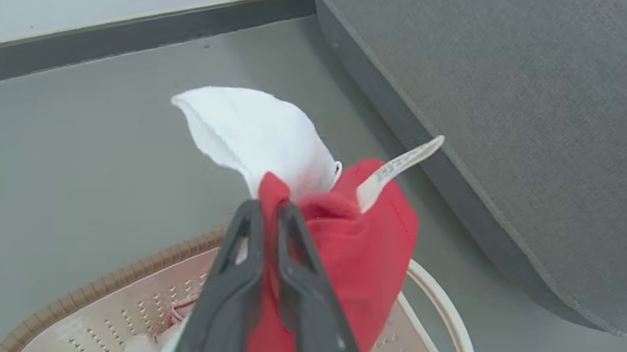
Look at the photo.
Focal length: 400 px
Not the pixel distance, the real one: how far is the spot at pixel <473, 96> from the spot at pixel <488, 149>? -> 5.2 cm
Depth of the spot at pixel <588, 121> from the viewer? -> 32.9 cm
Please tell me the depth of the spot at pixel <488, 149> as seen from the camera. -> 40.0 cm
